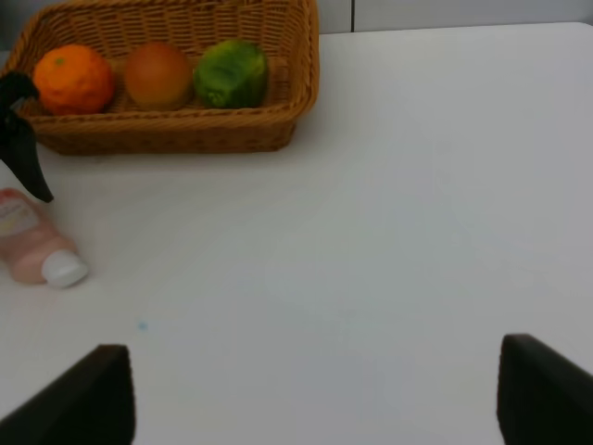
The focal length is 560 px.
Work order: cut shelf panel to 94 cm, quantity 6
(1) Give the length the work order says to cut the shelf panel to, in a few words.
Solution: 94 cm
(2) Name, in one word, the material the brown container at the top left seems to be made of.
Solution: Wicker
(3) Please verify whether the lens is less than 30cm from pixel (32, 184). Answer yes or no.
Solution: No
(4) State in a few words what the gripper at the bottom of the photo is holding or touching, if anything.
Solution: Nothing, it is empty
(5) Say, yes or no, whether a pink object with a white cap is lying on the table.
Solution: Yes, it is
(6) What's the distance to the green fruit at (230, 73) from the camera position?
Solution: The image puts the green fruit at (230, 73) at a depth of 49.1cm.
